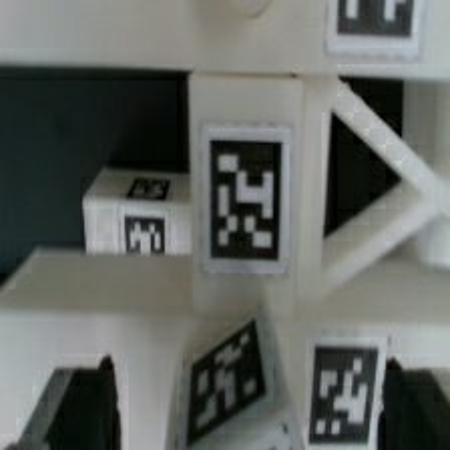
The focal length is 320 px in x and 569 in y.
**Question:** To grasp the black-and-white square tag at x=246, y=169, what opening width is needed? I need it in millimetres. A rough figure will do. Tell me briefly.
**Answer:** 24 mm wide.

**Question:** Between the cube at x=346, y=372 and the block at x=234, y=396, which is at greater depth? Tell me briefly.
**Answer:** The cube, it's more distant.

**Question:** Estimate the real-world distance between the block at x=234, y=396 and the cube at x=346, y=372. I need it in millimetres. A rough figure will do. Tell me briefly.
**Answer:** They're about 43 mm apart.

